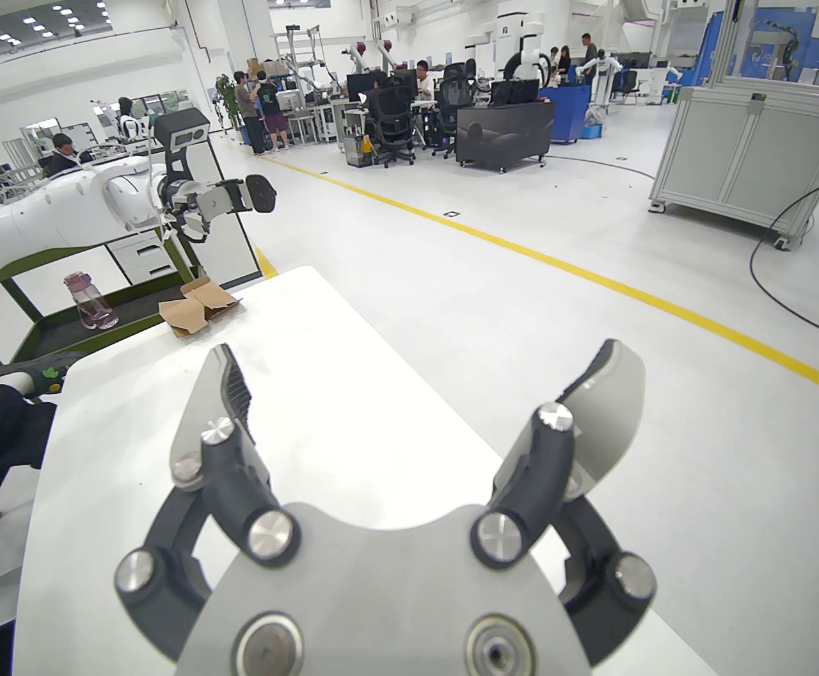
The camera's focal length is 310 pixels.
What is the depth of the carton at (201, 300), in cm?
67.9
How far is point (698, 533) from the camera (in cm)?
73.4
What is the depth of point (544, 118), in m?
3.159
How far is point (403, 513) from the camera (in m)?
0.344
